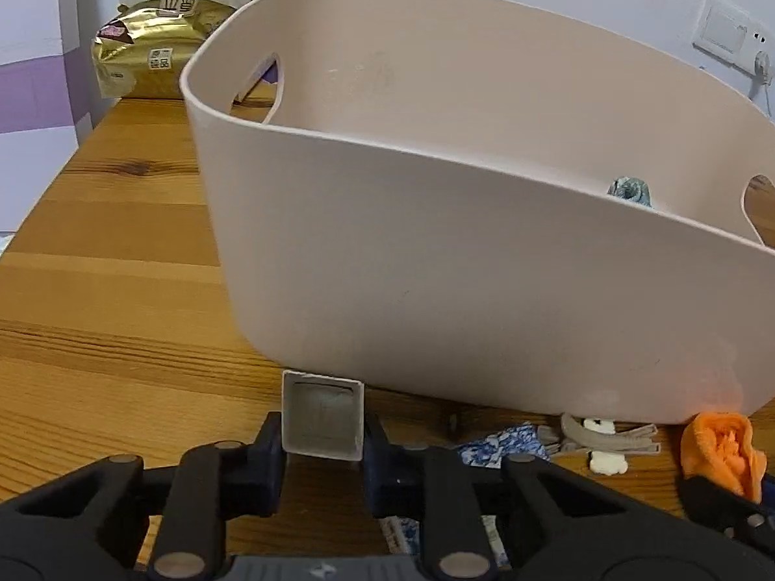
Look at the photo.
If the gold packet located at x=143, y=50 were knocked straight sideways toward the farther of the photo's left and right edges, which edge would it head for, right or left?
right
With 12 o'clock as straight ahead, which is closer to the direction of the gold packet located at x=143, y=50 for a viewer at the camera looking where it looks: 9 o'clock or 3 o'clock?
9 o'clock
